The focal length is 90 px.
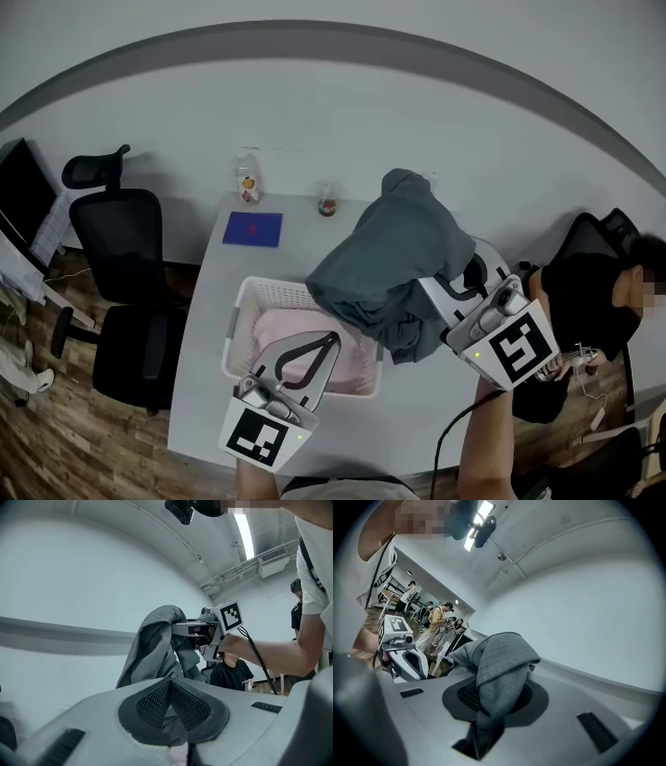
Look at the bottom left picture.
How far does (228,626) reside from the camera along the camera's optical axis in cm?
17.8

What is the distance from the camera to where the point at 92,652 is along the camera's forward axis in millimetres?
568

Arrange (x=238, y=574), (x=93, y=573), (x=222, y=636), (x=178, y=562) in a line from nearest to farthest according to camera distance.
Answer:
(x=222, y=636) → (x=93, y=573) → (x=178, y=562) → (x=238, y=574)

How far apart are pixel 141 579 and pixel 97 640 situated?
754mm

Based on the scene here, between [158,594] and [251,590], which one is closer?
[158,594]

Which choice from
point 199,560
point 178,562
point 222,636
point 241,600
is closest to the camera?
point 222,636

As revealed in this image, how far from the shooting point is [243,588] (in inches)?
86.56

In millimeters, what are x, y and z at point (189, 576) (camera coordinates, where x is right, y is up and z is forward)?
(592, 1455, 2110)

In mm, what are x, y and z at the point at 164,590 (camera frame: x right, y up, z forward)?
(-22, 562, 1152)

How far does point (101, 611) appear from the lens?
1.821 ft

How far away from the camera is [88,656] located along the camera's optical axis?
0.542 meters

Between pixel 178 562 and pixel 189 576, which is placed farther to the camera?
pixel 189 576

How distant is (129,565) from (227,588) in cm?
299.7

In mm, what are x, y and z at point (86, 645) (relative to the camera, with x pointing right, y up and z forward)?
(-583, -87, 551)

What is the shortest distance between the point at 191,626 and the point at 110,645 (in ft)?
2.299

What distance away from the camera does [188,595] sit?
5.362 feet

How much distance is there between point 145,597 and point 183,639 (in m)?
0.798

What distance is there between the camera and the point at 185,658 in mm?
223

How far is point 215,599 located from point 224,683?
2.947 metres

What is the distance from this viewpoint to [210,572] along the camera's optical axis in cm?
211.1

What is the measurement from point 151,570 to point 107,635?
100.3 centimetres

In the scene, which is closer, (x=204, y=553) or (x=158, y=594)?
(x=158, y=594)

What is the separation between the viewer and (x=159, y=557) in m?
1.408
